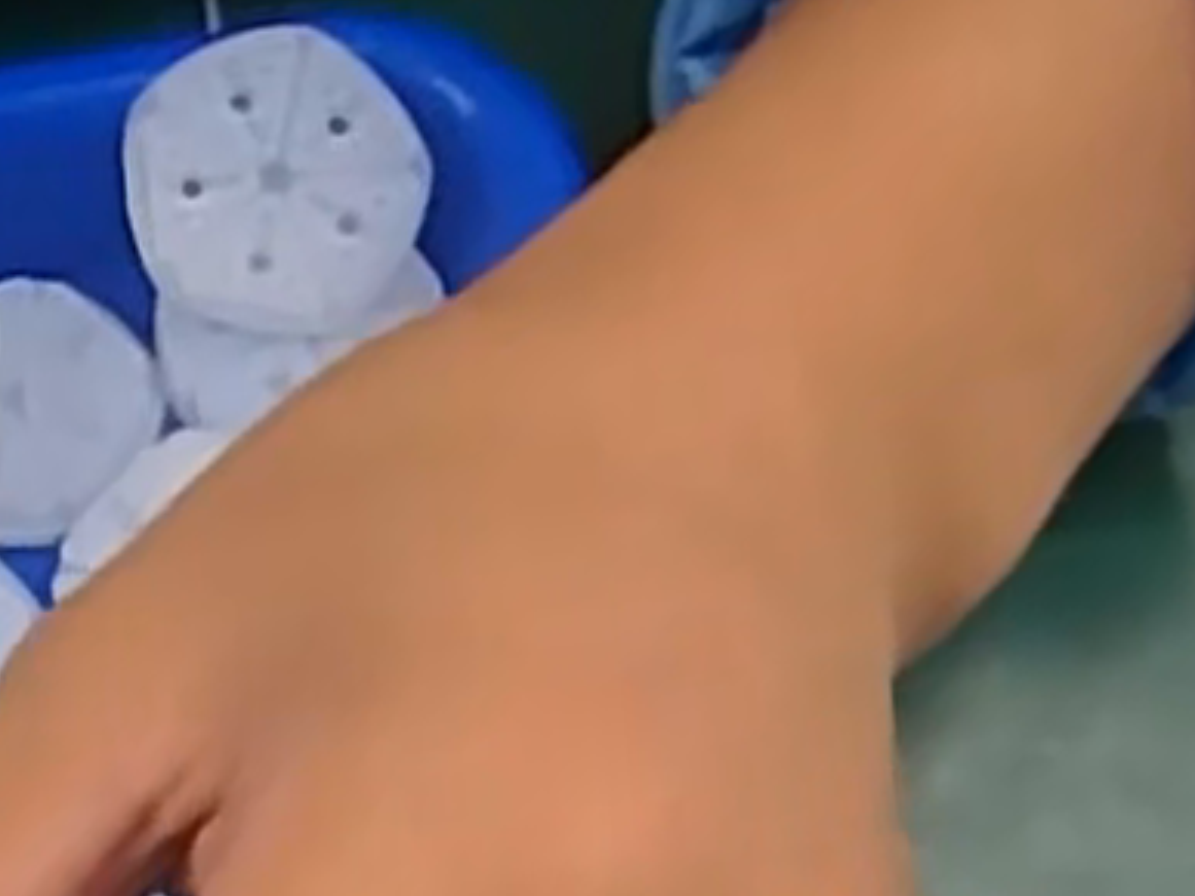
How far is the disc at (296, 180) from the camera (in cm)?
30.2
